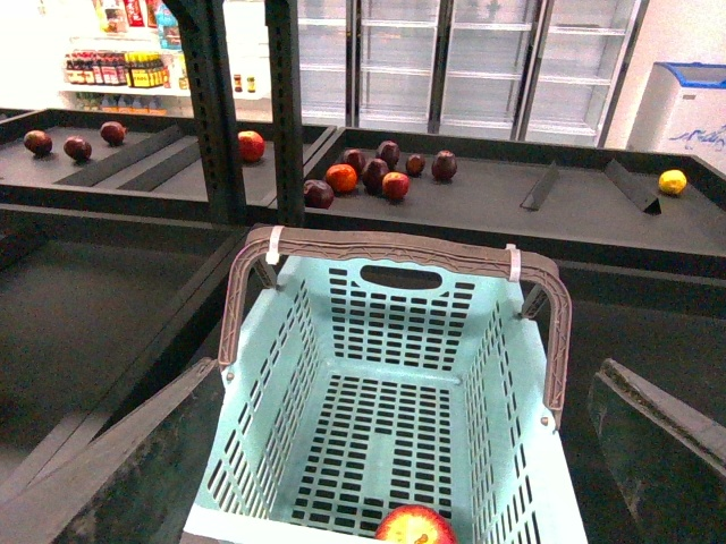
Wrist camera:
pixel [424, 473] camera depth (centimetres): 53
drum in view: no
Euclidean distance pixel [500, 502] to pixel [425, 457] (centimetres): 15
